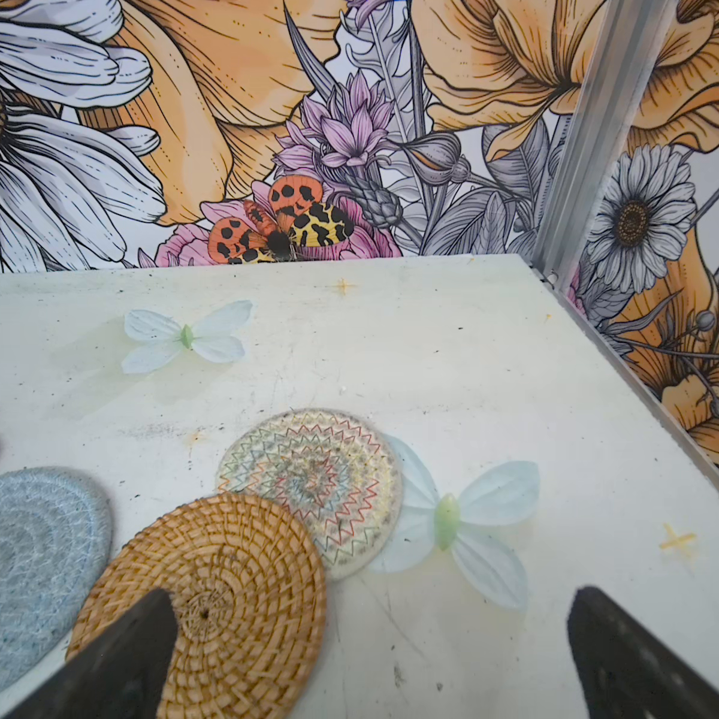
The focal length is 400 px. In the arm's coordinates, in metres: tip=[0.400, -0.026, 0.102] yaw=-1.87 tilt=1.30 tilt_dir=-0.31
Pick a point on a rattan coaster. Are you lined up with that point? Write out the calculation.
Rattan coaster: at (208, 597)
Going straight down, the gripper lands at: (362, 712)
Offset right in the picture ≈ -0.070 m
Offset up in the picture ≈ 0.038 m
Picture right, in the arm's axes = (cos(yaw), sin(yaw)) = (cos(-1.87), sin(-1.87)) = (-0.295, -0.956)
Picture up, in the arm's axes = (-sin(yaw), cos(yaw)) = (0.956, -0.295)
Move = offset right × picture right + offset up × picture up = -0.070 × (-0.295, -0.956) + 0.038 × (0.956, -0.295) = (0.057, 0.056) m
New position = tip + move = (0.400, -0.026) + (0.057, 0.056) = (0.457, 0.030) m
Length of the move = √(0.057² + 0.056²) = 0.080 m
Lined up (within 0.02 m)? 0.080 ≥ 0.02, so no
